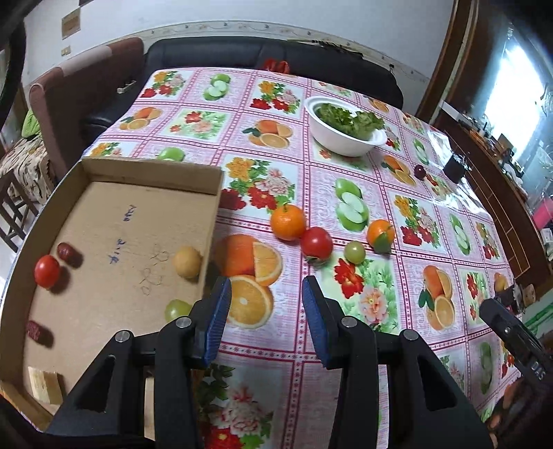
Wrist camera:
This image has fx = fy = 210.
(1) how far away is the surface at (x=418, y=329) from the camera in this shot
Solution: Around 0.167 m.
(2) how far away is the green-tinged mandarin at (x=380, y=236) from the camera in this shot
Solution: Around 0.202 m.
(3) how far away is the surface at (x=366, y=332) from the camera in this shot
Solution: Around 0.069 m.
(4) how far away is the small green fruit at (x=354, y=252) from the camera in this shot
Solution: Around 0.199 m.
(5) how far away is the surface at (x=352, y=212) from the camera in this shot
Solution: Around 0.250 m.
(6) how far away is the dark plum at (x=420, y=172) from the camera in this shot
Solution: Around 0.324 m.
